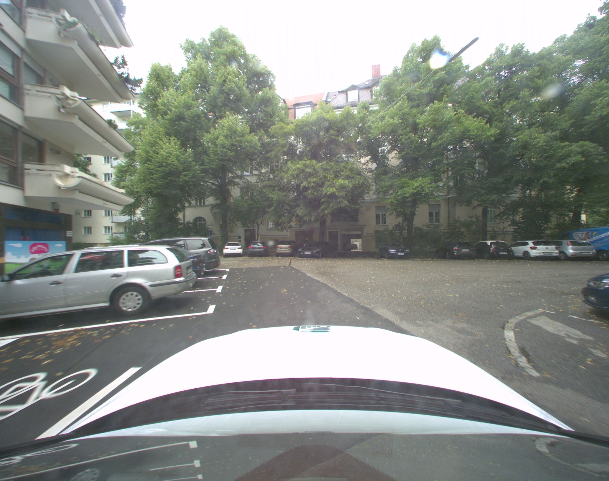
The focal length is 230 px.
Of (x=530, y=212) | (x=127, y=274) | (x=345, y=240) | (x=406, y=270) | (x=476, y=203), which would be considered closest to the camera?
(x=127, y=274)

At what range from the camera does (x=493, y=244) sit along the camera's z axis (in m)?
17.0

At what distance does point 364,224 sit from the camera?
94.0ft

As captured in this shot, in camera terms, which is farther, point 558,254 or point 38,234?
point 558,254

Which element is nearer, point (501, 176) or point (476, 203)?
point (501, 176)

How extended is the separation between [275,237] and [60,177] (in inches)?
915

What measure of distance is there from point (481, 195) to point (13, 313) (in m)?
26.2

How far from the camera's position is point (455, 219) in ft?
72.1

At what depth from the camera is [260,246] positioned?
20.5 metres

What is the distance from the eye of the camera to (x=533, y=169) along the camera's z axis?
52.6 feet

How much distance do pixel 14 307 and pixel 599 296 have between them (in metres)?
10.9

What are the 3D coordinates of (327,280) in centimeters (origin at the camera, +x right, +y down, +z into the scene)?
(69, 147, 827)

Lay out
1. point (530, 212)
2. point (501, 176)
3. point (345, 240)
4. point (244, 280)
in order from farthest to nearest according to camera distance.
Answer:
point (345, 240), point (530, 212), point (501, 176), point (244, 280)

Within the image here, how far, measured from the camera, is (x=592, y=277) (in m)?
4.50

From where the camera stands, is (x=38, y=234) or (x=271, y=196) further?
(x=271, y=196)

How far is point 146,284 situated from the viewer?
4.85m

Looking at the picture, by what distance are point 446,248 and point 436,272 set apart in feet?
33.0

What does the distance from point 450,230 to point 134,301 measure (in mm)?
23967

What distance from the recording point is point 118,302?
473 centimetres

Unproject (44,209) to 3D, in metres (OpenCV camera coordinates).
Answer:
(-10.22, -1.13, 8.82)

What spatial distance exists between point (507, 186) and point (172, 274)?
25118mm

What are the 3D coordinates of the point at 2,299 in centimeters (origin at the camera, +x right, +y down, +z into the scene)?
(-562, 110, 419)

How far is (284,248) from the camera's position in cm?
2051
